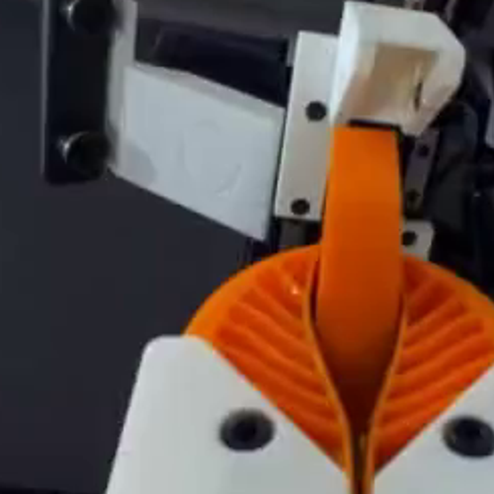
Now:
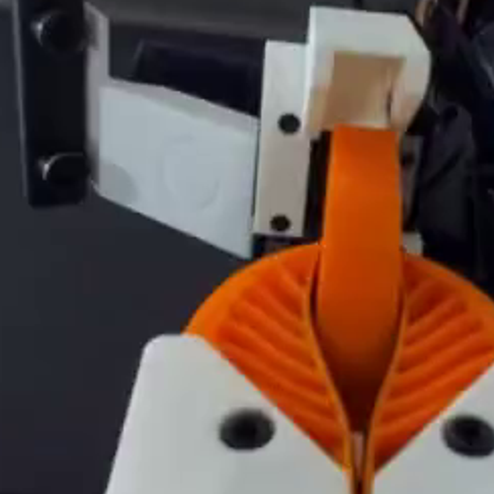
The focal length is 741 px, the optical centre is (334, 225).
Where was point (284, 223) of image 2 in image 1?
[304, 207]
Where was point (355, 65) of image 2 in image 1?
[388, 57]
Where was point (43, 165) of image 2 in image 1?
[63, 143]
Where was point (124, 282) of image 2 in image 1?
[97, 271]
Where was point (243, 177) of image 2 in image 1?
[266, 161]
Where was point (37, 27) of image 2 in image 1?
[67, 9]
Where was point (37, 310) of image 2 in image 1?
[7, 297]
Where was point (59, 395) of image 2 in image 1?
[28, 383]
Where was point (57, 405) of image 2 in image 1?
[25, 393]
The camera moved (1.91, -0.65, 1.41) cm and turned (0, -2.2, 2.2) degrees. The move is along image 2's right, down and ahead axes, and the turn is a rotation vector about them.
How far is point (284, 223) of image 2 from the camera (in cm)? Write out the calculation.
Same point in image 1: (304, 207)
Lens distortion: small
Without the rotation = (304, 207) rotated by (0, 2.2, -2.2) degrees = (332, 208)
Disparity in x = 332 - 284 = 48 px
Pixels from centre = 332 - 334 = -2 px
Depth = (focal length × move right - pixels from centre × move ahead) / disparity = (741 × 1.91 - (-2) × 1.41) / 48 = (1415.31 - (-2.82)) / 48 = 1418.13 / 48 = 29.5 cm
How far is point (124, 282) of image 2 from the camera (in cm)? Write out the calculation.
Same point in image 1: (97, 271)
Lens distortion: small
Without the rotation = (97, 271) rotated by (0, 2.2, -2.2) degrees = (130, 279)
Disparity in x = 130 - 124 = 6 px, too small to triangulate
Estimated depth ≈ 272.5 cm
